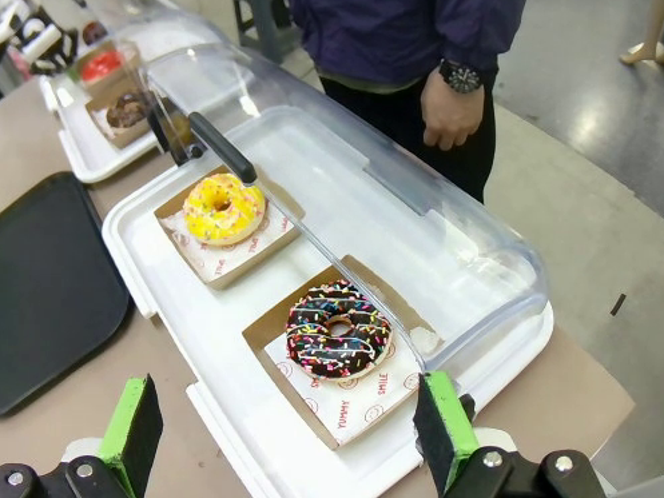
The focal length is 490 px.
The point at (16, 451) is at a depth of 44.0 centimeters.
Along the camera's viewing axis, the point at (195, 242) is 52.2 centimeters out.
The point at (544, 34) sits 196.3 centimeters from the camera.
